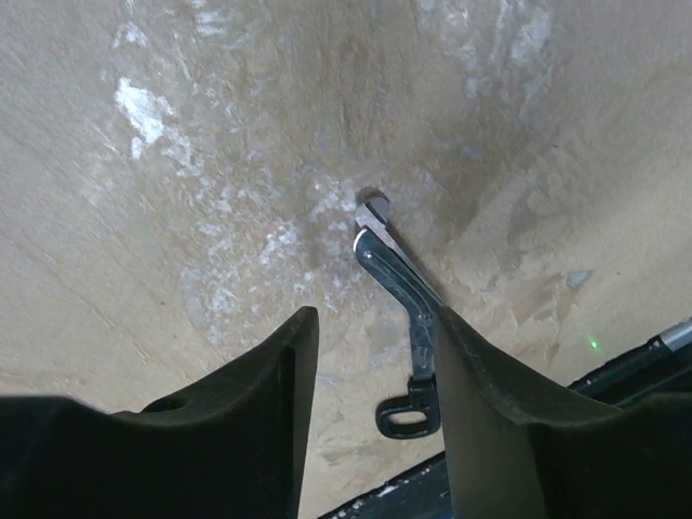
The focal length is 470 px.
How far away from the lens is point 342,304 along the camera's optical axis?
0.561ft

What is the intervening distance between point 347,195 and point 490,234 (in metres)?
0.049

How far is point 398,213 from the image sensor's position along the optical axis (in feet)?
0.475

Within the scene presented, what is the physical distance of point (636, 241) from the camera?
0.155m

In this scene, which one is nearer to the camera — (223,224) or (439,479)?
(223,224)

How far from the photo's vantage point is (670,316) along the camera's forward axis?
0.602ft

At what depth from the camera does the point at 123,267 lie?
156 millimetres

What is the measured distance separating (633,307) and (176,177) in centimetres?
17.2

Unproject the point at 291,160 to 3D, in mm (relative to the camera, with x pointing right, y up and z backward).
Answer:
(-15, 27, -132)

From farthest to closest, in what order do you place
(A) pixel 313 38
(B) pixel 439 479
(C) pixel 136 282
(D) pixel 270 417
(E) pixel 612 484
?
(B) pixel 439 479 > (C) pixel 136 282 > (A) pixel 313 38 > (D) pixel 270 417 > (E) pixel 612 484

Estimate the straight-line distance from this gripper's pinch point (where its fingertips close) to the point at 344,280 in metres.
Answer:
0.020

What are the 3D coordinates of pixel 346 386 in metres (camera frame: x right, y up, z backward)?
(0.000, -0.056, -0.207)

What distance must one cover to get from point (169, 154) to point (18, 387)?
0.135m

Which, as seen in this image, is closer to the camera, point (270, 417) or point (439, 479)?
point (270, 417)

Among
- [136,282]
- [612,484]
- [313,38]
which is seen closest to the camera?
[612,484]

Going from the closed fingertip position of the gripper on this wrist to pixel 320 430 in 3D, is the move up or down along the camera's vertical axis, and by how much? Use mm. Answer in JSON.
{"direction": "down", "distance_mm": 67}

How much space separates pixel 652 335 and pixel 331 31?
0.589 ft

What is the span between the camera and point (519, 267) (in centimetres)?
16.2

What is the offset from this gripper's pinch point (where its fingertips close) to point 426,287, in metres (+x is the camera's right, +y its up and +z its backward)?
(0.019, 0.008, -0.013)

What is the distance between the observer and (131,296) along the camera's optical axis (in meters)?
0.165

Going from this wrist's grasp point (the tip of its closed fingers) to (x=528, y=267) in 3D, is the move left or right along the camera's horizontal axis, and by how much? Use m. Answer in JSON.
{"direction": "right", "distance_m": 0.055}

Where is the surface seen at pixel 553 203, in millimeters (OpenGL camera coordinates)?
(65, 18, -144)

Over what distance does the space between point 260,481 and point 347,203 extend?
0.086 meters

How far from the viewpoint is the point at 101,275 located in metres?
0.158

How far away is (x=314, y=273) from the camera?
6.32 inches

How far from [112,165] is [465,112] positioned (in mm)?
96

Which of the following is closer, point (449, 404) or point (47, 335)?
point (449, 404)
